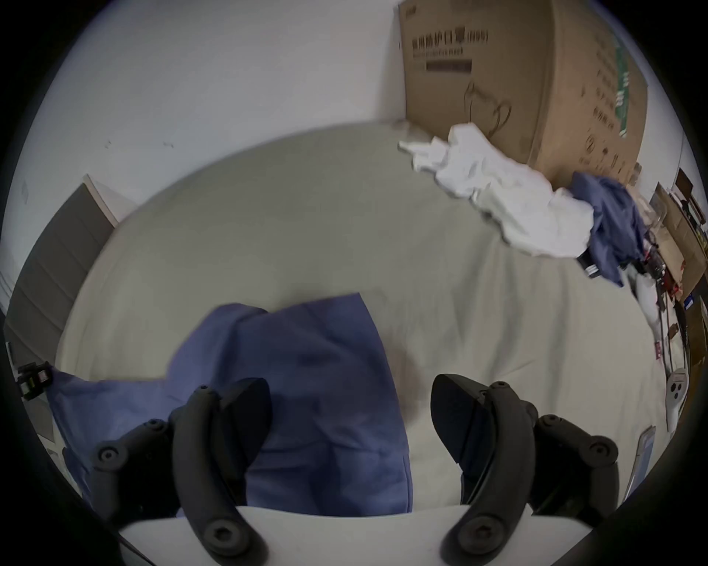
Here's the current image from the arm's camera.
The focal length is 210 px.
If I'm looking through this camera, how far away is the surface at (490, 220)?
about 213 millimetres

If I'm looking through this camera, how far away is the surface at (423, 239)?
about 205 millimetres

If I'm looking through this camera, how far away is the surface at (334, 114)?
about 583 millimetres

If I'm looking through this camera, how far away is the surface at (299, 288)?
about 186 millimetres

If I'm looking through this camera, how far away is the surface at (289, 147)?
about 459 millimetres

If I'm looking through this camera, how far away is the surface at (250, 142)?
about 601 millimetres

